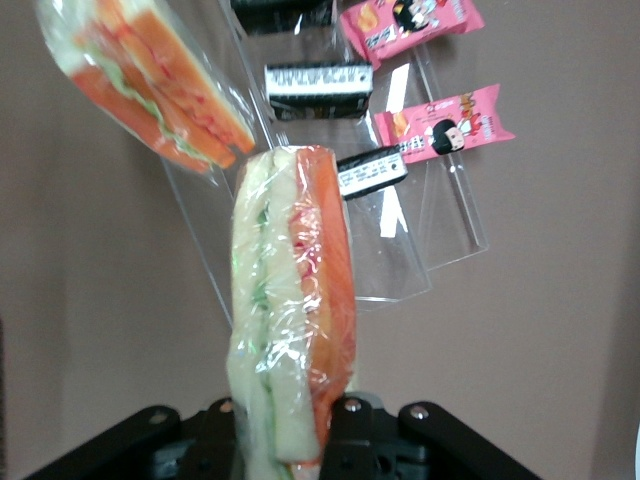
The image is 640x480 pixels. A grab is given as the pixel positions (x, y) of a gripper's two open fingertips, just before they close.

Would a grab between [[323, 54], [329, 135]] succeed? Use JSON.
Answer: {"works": true}

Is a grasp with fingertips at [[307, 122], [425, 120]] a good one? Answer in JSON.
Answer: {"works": false, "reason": "finger_hits_object"}

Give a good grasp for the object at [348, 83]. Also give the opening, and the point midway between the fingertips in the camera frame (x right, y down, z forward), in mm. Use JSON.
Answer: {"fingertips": [[258, 93], [377, 90]], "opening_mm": 90, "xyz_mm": [-4, -112, 290]}

